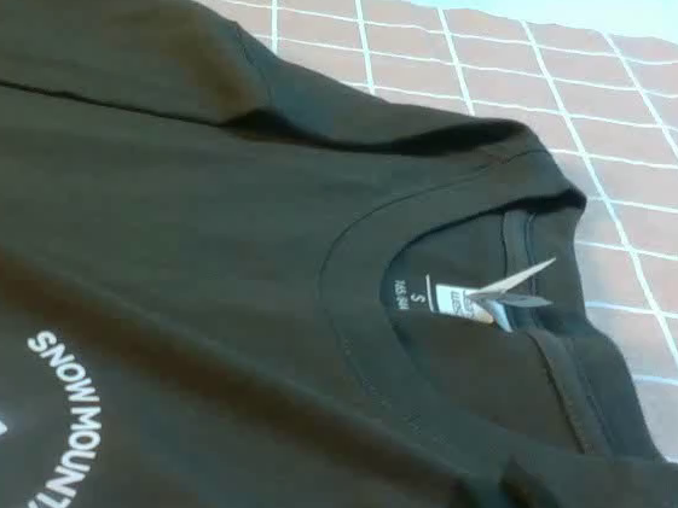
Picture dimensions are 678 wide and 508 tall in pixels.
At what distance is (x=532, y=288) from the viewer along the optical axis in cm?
41.7

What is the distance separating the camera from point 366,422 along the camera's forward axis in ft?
1.062

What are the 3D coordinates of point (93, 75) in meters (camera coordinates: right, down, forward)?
(-0.113, -0.083, 0.500)

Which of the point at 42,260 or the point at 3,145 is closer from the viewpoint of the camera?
the point at 42,260

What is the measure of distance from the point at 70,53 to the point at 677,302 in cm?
29.0

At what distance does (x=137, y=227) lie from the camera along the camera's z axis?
1.321 ft

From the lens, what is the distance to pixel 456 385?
1.181 ft

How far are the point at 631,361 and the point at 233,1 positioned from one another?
1.046ft

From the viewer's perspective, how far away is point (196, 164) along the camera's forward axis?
44.9cm

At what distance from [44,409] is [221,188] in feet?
0.488

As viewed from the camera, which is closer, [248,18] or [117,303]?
[117,303]

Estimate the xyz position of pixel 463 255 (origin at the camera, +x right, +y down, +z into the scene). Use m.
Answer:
(0.047, 0.001, 0.427)

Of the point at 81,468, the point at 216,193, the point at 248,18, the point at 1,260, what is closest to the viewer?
the point at 81,468

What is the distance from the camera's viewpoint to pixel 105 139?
45.3 centimetres

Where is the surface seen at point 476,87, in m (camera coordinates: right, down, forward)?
(0.068, -0.083, 0.564)

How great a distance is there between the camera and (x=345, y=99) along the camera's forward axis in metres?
0.521

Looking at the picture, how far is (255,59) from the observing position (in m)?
0.520

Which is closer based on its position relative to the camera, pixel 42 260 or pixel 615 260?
pixel 42 260

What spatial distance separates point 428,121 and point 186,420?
0.233m

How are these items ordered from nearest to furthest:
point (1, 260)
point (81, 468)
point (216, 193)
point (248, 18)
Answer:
1. point (81, 468)
2. point (1, 260)
3. point (216, 193)
4. point (248, 18)

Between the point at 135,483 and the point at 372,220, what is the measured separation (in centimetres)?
17.4

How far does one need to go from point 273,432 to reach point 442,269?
0.121 metres

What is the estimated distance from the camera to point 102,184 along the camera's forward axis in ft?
1.389
